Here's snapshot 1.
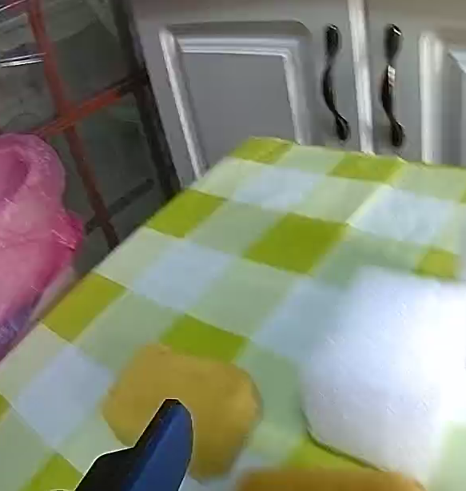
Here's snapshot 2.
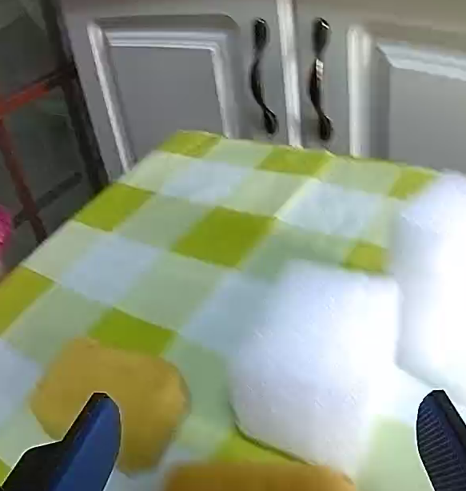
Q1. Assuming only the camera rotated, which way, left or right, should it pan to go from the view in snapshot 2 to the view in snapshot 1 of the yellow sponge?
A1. left

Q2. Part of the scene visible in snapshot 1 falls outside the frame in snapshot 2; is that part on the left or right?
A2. left

